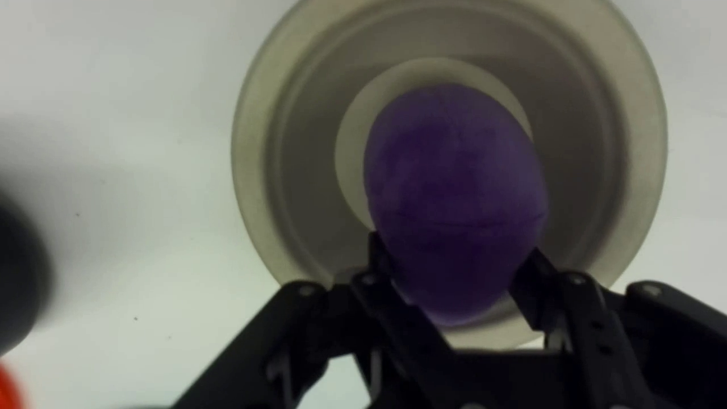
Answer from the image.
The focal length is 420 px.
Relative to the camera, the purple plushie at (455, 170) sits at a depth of 13.3 centimetres.
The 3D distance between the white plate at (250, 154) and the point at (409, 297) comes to 8.2 centimetres.
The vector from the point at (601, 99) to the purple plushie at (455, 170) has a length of 7.1 centimetres.
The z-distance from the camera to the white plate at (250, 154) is 16.3 centimetres.
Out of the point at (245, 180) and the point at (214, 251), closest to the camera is the point at (245, 180).
